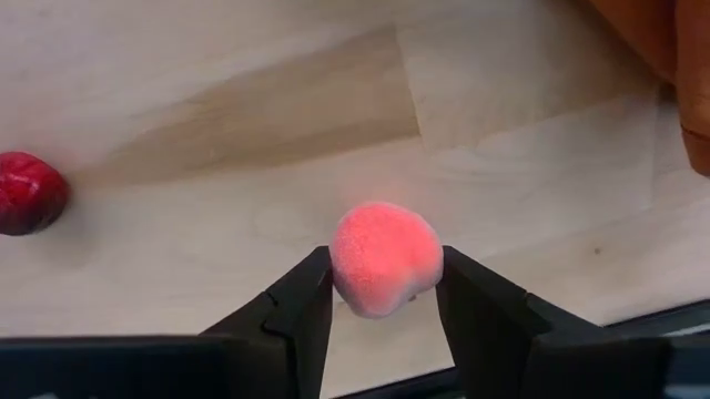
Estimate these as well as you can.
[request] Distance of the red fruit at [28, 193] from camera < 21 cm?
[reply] yes
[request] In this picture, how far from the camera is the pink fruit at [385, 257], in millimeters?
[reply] 94 mm
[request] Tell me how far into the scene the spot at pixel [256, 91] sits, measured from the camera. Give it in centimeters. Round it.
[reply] 10 cm
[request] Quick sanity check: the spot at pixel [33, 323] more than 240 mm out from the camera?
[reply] no
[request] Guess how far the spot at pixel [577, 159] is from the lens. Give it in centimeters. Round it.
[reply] 11 cm
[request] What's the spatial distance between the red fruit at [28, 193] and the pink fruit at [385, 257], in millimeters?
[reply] 95 mm
